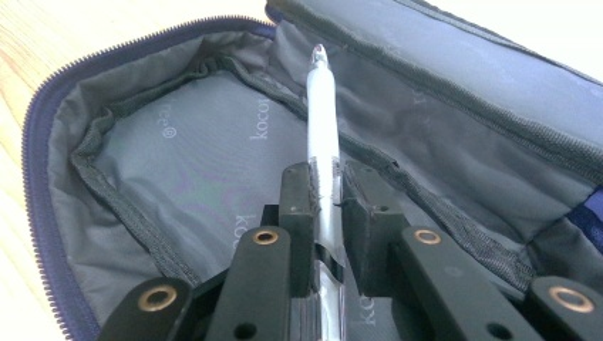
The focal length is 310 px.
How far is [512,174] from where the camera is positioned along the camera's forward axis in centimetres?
11.7

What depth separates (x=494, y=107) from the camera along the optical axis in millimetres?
114

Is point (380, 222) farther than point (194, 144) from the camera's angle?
No

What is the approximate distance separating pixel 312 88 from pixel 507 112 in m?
0.073

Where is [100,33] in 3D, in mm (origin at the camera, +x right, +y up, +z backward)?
(-134, 92, -206)

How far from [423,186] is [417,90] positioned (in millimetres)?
43

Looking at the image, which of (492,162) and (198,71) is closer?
(492,162)

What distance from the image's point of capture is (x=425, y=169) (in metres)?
0.140

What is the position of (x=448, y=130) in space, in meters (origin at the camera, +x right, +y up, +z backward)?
(0.062, 0.017, -0.129)

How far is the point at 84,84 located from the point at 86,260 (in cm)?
7.5

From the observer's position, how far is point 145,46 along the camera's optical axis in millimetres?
138

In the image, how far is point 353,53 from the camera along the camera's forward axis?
14.4 cm

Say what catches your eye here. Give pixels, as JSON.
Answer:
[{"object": "clear white pen", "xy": [322, 142]}]

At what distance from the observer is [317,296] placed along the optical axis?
79 mm

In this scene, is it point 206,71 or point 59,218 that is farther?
point 206,71

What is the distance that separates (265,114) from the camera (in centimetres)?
15.9

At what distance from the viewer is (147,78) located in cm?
14.9
